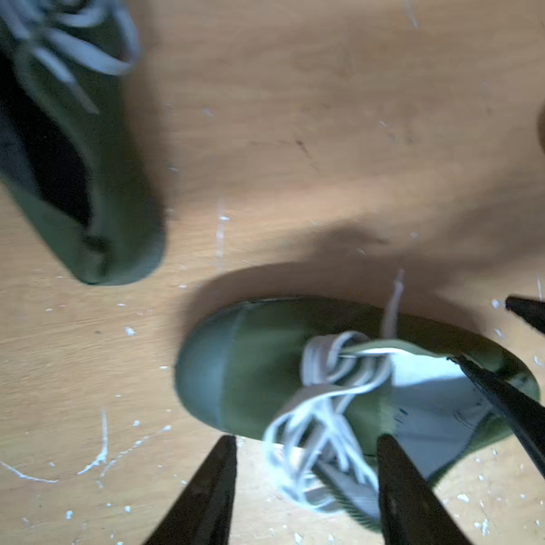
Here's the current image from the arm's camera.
- To line the hand up with the shoe located at (55, 99), how far left or right, and how far up or down? (Unit: inches) A rough figure will do. Number only. Count left and up as positive.
= 5, 4
- how far till the fingertips are even with the shoe located at (55, 99)
(Unit: inches) A rough figure will do. Number only.
= 5
